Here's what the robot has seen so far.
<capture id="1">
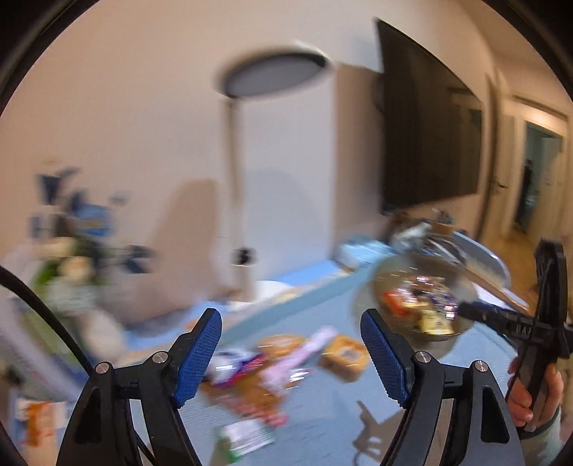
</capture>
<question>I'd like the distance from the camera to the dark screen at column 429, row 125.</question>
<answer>around 48.2 cm</answer>
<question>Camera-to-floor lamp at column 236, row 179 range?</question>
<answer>around 36.6 cm</answer>
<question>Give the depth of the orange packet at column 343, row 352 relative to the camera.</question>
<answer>around 33.5 cm</answer>
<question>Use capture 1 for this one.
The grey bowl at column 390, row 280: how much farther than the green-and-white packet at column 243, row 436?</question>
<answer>around 22.6 cm</answer>
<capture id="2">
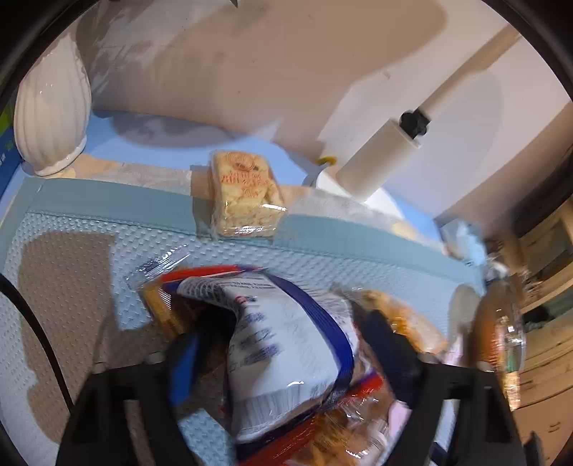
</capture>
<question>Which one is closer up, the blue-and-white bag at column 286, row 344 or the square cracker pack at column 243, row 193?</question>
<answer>the blue-and-white bag</answer>
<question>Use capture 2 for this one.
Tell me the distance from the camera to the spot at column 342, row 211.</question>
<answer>around 21.4 cm</answer>
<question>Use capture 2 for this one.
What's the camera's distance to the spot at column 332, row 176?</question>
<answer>around 25.2 cm</answer>
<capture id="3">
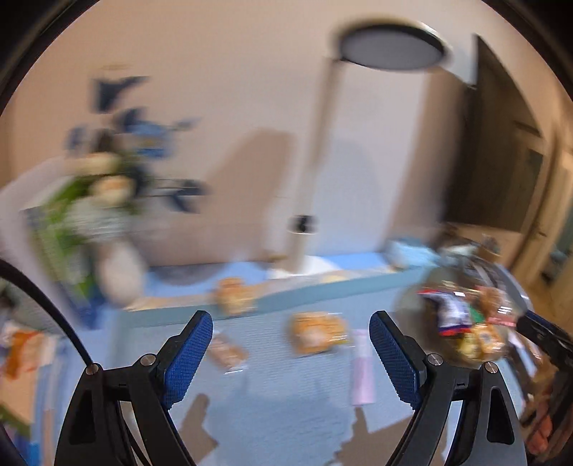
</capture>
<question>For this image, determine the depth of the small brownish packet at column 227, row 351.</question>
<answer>around 30.5 cm</answer>
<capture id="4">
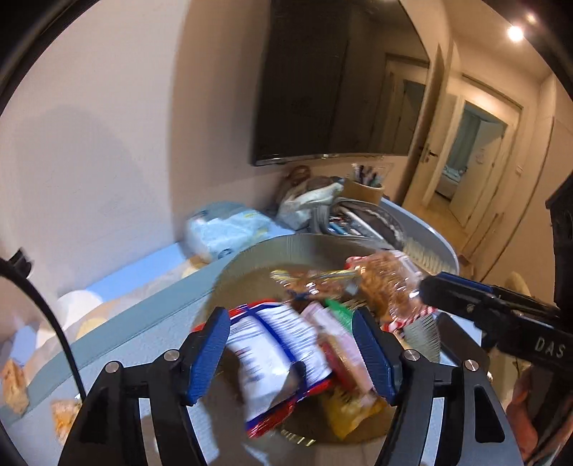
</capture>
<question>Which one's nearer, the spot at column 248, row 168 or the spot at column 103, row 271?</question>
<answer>the spot at column 103, row 271</answer>
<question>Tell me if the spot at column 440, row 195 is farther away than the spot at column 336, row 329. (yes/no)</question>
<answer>yes</answer>
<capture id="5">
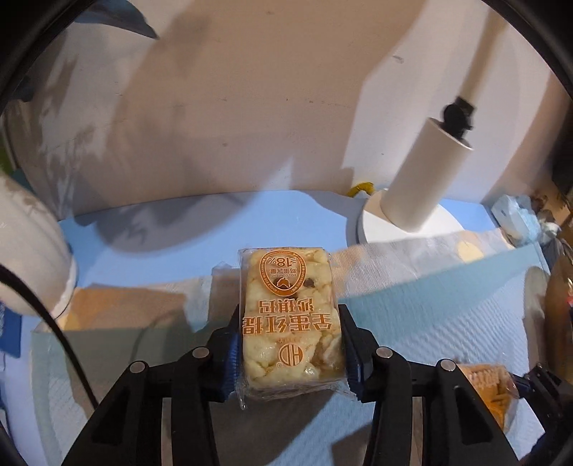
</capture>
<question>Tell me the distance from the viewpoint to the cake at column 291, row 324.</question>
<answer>around 9.4 cm</answer>
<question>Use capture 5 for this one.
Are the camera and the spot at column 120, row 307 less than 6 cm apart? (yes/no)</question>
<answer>no</answer>
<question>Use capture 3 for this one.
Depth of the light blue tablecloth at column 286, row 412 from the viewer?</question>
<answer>around 24.7 cm</answer>
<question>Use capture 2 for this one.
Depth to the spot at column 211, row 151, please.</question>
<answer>around 21.2 cm</answer>
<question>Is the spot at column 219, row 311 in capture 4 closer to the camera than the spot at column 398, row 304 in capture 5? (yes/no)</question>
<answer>yes</answer>
